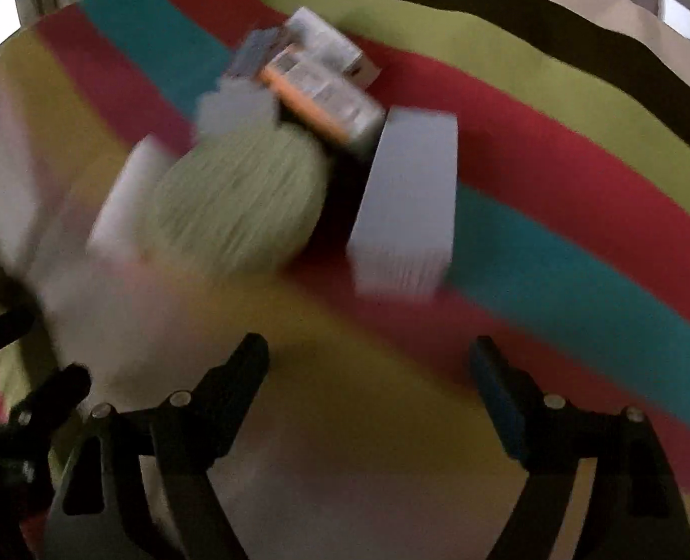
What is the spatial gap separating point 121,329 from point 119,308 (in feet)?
0.047

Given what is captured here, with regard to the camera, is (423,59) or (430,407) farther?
(423,59)

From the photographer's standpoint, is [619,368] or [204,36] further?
[204,36]

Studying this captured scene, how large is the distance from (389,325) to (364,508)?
0.083m

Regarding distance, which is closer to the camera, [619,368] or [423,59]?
[619,368]

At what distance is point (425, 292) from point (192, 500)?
0.400 feet

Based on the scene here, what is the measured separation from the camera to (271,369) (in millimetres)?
132

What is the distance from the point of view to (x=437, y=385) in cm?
12.5

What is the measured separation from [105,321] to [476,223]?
0.225 m

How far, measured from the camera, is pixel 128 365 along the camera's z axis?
0.130 metres

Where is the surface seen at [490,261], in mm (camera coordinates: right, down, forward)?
(76, -9, 150)

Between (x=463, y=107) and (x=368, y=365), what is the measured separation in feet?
0.574

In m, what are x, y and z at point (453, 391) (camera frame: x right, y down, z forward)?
(0.046, 0.049, 0.123)

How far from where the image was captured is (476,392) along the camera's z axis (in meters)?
0.122

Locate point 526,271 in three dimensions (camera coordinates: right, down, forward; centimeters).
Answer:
(9.7, -0.4, 14.7)

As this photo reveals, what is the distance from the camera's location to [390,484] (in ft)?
0.340

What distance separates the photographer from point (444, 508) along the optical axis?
95mm

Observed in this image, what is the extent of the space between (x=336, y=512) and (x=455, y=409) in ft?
0.217

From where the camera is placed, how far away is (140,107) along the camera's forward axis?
173 millimetres

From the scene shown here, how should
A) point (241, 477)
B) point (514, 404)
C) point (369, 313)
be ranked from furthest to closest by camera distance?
1. point (369, 313)
2. point (241, 477)
3. point (514, 404)

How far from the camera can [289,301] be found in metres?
0.150

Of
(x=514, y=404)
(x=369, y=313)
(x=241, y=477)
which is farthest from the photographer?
(x=369, y=313)

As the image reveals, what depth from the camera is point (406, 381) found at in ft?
0.418
